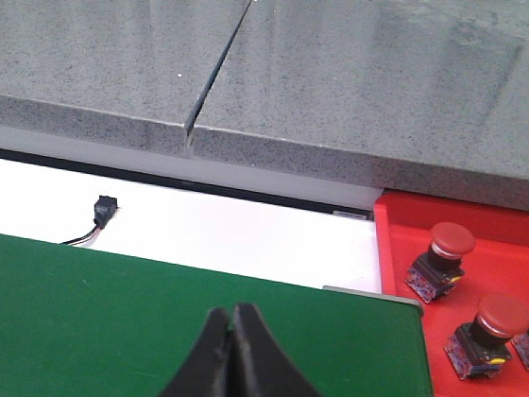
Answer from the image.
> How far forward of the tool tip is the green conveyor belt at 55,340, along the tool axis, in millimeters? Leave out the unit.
172
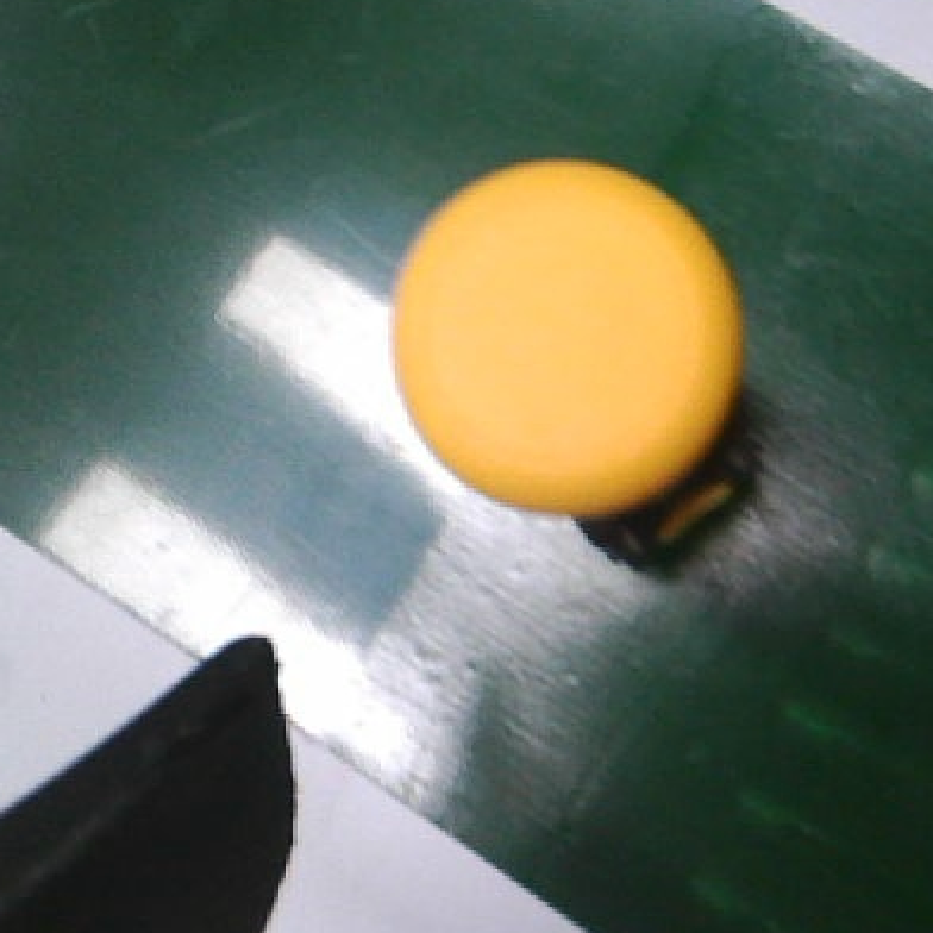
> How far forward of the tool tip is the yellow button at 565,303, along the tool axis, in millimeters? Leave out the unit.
27
